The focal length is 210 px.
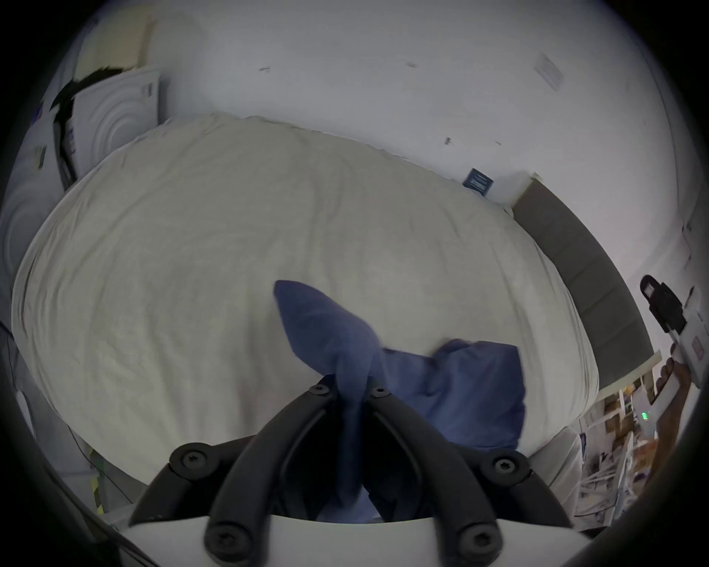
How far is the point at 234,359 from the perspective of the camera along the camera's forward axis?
0.632 feet

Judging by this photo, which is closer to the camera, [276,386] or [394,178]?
[276,386]

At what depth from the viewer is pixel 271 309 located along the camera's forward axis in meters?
0.241

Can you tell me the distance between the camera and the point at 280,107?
28.94 inches

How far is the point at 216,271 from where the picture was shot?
241 mm

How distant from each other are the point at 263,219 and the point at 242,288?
0.136m

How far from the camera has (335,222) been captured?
370 mm

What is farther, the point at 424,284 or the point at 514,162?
the point at 514,162

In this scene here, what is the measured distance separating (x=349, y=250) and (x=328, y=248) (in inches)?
1.36

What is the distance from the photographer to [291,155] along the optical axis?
49.6 centimetres

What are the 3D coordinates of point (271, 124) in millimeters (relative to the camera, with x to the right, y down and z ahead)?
(-347, -667, 663)

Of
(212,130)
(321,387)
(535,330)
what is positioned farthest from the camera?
(212,130)

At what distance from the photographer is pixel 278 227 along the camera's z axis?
0.319 m

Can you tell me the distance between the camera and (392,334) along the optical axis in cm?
27.9

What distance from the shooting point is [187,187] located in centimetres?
30.5

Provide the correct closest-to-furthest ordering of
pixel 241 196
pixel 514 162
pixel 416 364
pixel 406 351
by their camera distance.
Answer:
1. pixel 416 364
2. pixel 406 351
3. pixel 241 196
4. pixel 514 162

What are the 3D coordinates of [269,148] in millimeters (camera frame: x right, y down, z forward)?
(-247, -393, 491)

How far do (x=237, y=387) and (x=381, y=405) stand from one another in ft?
0.578

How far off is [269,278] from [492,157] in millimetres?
1290

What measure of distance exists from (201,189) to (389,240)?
0.387 metres

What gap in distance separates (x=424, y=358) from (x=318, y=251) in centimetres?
21.8

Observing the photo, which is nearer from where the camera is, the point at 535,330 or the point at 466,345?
the point at 466,345

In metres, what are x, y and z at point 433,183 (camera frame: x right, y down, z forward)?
(0.317, -0.406, 0.747)
